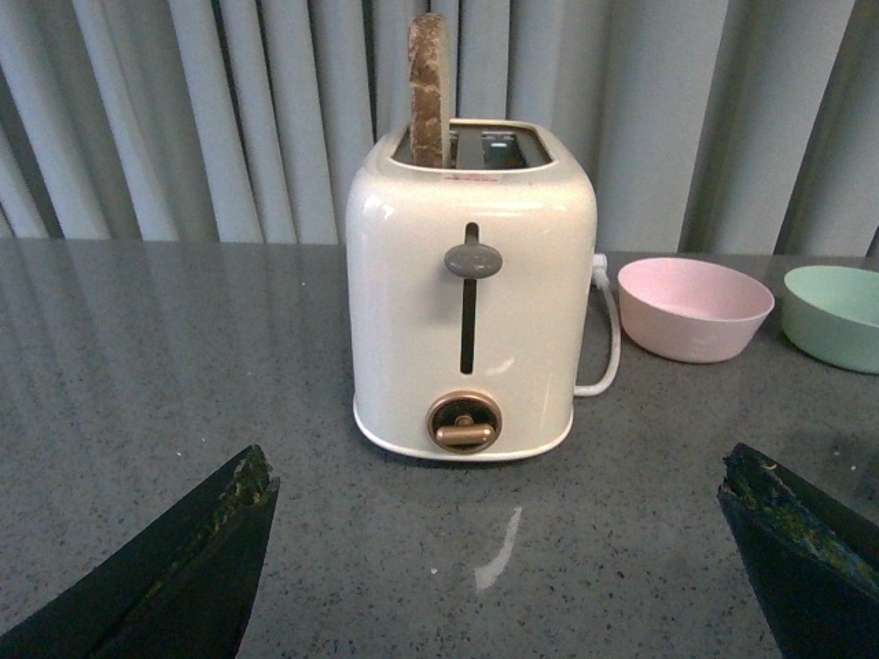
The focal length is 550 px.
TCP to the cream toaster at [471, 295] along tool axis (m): 0.150
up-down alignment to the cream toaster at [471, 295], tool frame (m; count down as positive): 0.040
